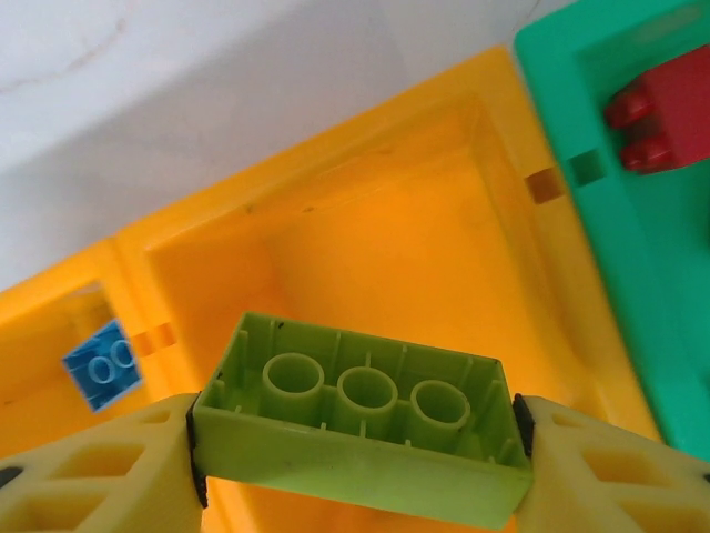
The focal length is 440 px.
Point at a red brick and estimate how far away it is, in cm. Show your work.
Location: (666, 106)
Edges: (652, 69), (688, 165)
Apparent size = sqrt((688 - 652)**2 + (165 - 69)**2) = 103 px
Actual size ~ 3.1 cm
Distance from the camera = focal length * actual size / apparent size = 440 * 3.1 / 103 = 13.2 cm
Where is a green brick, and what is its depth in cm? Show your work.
Location: (355, 433)
Edges: (195, 400), (520, 438)
Apparent size = sqrt((520 - 195)**2 + (438 - 400)**2) = 327 px
Actual size ~ 5.8 cm
Distance from the camera = focal length * actual size / apparent size = 440 * 5.8 / 327 = 7.8 cm
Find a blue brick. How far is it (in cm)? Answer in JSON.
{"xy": [102, 366], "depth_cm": 20.4}
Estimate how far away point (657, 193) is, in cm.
16.0
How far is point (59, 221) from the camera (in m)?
0.229
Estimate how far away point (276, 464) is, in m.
0.078
